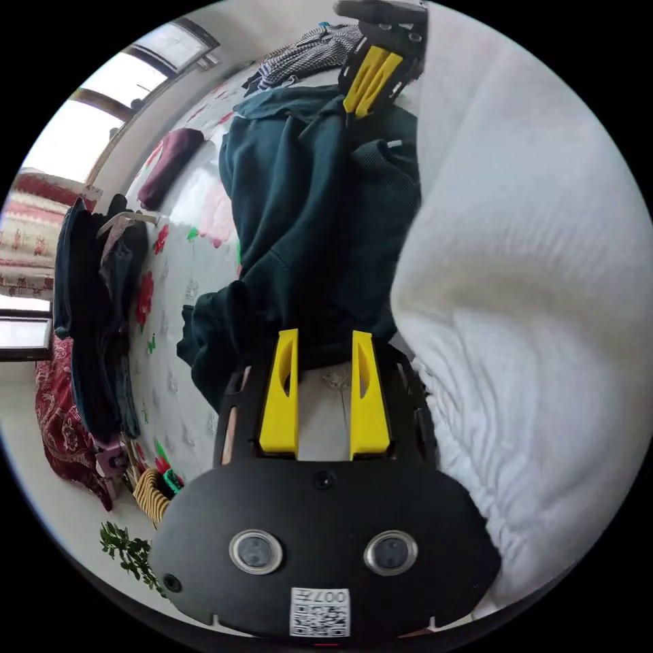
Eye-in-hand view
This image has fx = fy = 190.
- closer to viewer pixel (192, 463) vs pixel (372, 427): pixel (372, 427)
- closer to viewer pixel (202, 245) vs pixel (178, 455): pixel (202, 245)
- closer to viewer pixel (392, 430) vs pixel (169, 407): pixel (392, 430)
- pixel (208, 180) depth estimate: 300 mm
